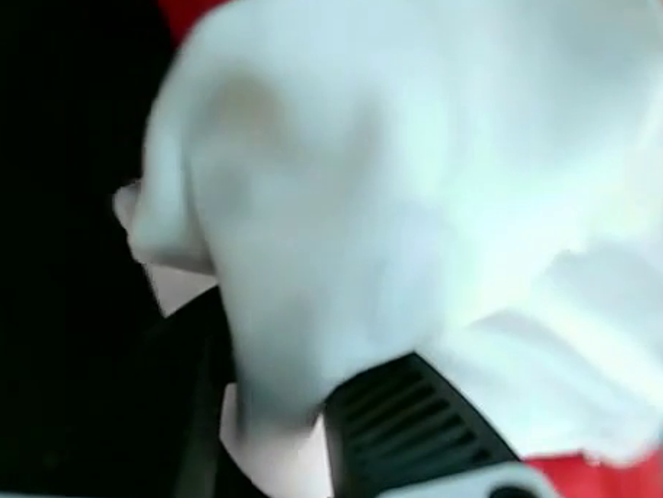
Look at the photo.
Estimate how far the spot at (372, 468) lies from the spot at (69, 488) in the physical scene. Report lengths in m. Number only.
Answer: 0.043
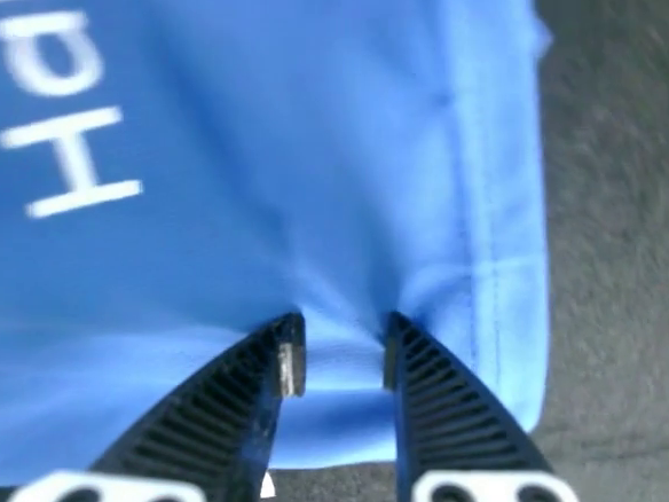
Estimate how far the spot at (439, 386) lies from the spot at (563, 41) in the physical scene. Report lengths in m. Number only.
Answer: 0.087
